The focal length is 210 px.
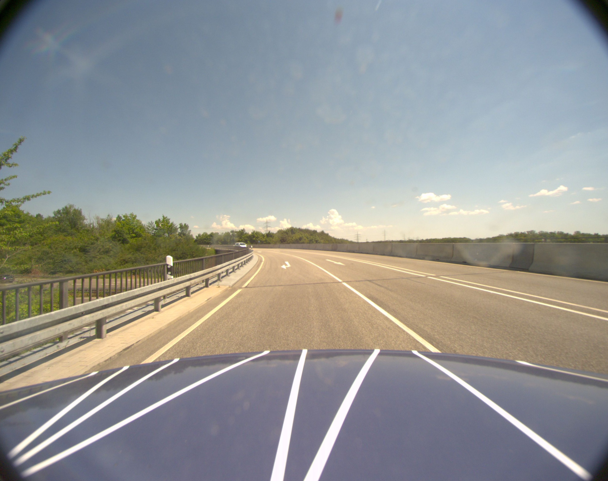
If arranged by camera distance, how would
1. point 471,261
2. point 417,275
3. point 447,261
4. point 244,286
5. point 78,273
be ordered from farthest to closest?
point 78,273
point 447,261
point 471,261
point 417,275
point 244,286

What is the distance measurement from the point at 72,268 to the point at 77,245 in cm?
764

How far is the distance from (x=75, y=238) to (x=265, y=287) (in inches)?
3193

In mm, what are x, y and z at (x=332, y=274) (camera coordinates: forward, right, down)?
(10950, 1372, 1606)

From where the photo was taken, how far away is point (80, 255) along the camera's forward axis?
53.3 meters

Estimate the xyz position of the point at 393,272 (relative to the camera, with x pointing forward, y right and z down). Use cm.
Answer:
(1091, 449, 150)

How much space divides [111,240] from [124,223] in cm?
692

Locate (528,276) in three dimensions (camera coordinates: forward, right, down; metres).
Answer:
(8.47, 8.86, 1.31)

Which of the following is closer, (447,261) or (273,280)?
(273,280)

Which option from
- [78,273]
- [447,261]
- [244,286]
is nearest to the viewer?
[244,286]

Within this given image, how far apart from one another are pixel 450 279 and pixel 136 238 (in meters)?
78.0

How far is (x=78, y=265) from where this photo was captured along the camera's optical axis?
168ft

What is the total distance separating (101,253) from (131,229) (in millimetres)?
10084

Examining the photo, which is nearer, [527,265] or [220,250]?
[527,265]

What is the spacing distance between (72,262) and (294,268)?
2615 inches

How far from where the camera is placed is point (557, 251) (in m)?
8.15

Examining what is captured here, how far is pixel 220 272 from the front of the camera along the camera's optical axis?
344 inches

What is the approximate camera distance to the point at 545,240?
36.3ft

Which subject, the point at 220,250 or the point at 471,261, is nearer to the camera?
the point at 471,261

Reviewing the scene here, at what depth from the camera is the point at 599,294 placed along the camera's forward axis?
5612 millimetres

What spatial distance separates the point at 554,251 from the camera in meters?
8.25

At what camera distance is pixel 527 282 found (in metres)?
7.33

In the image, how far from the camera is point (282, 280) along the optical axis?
32.3 ft
